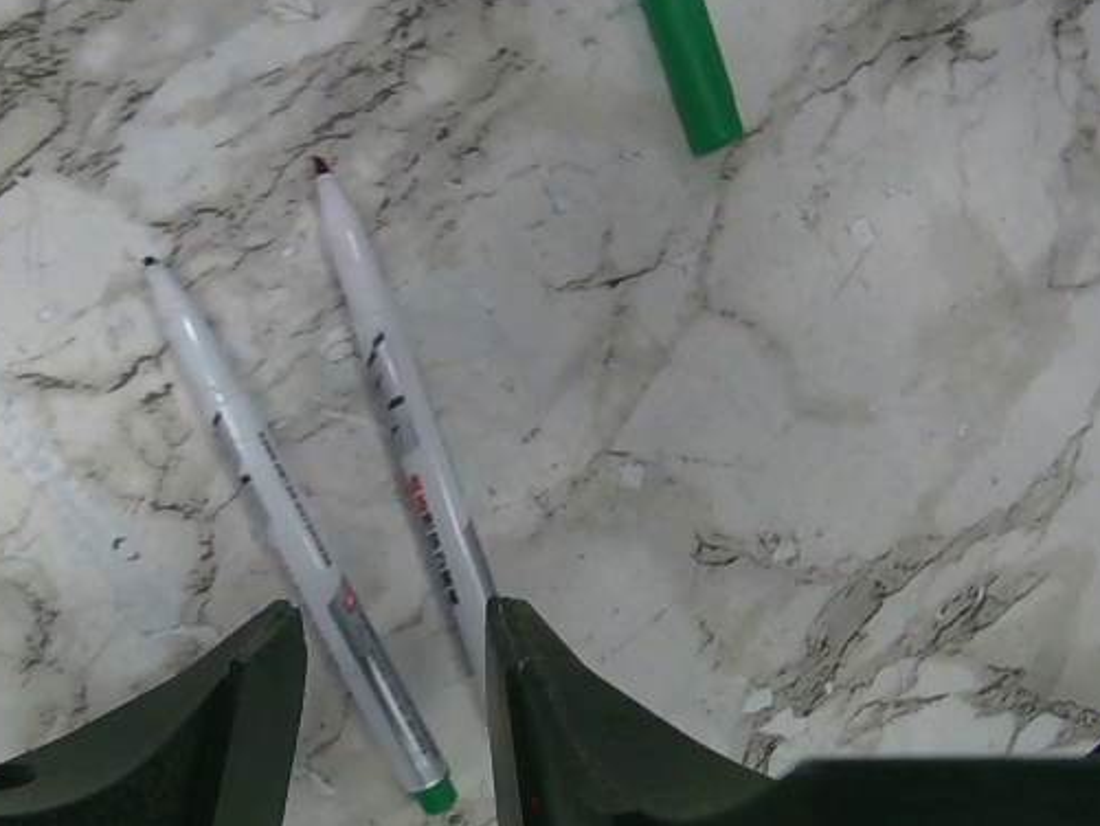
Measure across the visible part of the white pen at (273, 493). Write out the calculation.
Physical size ≈ 13.2 cm
Endpoints: (148, 257), (441, 811)
Size in the image = √((441 - 148)² + (811 - 257)²) = 627 px
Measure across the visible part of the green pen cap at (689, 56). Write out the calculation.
Physical size ≈ 1.2 cm
Endpoints: (663, 65), (718, 47)
Size in the image = √((718 - 663)² + (65 - 47)²) = 58 px
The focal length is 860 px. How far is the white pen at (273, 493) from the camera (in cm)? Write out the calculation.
Depth = focal length · physical size / size in the image = 860 · 13.2 / 627 = 18.1 cm
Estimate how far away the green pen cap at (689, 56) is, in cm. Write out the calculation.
Depth = focal length · physical size / size in the image = 860 · 1.2 / 58 = 17.8 cm
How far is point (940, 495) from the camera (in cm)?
22.0
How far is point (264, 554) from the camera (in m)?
0.182
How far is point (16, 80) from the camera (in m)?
0.161
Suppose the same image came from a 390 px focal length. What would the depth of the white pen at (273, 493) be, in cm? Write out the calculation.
Depth = focal length · physical size / size in the image = 390 · 13.2 / 627 = 8.2 cm
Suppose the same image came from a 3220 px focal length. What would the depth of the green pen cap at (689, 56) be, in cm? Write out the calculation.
Depth = focal length · physical size / size in the image = 3220 · 1.2 / 58 = 66.6 cm
